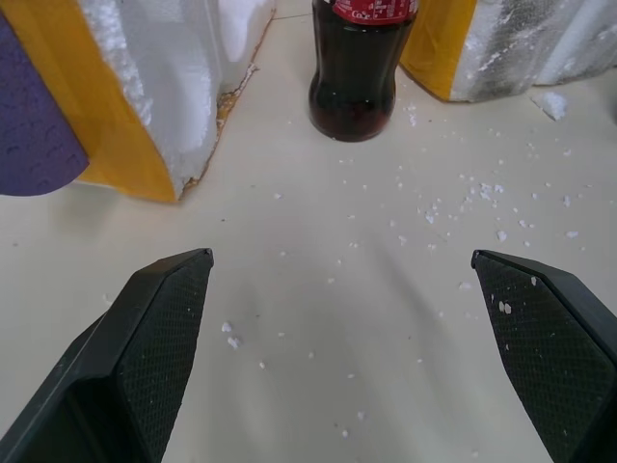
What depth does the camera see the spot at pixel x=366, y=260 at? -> 20.0 centimetres from the camera.
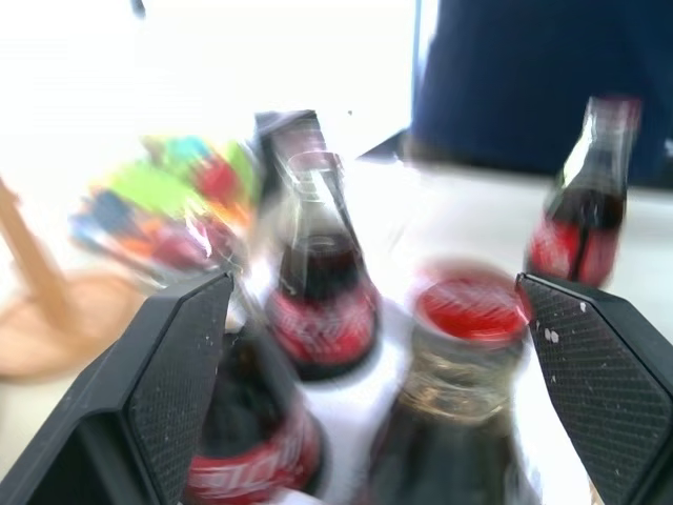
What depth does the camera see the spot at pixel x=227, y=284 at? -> 9.4 centimetres from the camera.
